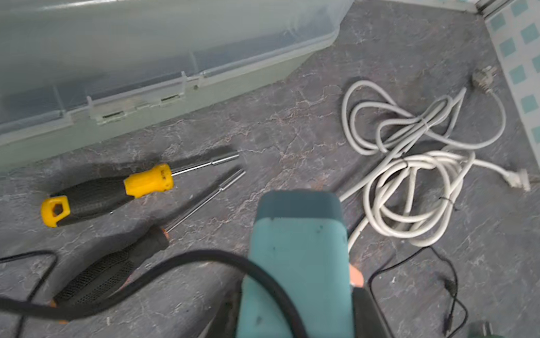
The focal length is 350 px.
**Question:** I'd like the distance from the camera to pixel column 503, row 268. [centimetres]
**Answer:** 50.7 cm.

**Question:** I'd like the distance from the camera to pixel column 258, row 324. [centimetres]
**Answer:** 8.2 cm.

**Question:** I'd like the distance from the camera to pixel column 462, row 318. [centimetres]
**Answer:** 46.1 cm.

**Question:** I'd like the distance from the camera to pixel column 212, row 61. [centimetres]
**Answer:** 27.9 cm.

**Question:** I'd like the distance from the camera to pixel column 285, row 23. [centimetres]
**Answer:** 28.7 cm.

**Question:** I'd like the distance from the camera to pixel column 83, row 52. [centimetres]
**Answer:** 21.4 cm.

